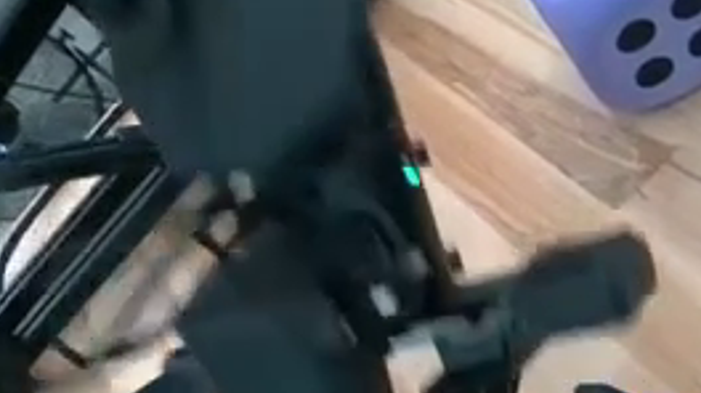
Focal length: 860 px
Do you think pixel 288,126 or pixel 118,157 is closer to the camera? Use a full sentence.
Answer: In this photo, of pixel 288,126 and pixel 118,157, the one closer to the camera is pixel 288,126.
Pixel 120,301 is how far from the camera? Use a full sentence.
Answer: Pixel 120,301 sits 622 millimeters from the camera.
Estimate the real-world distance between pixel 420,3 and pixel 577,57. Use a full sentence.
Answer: A string stretched from pixel 420,3 to pixel 577,57 would measure 202 millimeters.
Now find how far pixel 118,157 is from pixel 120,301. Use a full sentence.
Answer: Taking depth into account, pixel 120,301 and pixel 118,157 are 105 millimeters apart.
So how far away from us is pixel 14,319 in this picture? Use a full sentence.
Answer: Looking through the camera, pixel 14,319 is about 662 millimeters away.
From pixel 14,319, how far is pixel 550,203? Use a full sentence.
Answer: The segment joining pixel 14,319 and pixel 550,203 has a length of 439 millimeters.
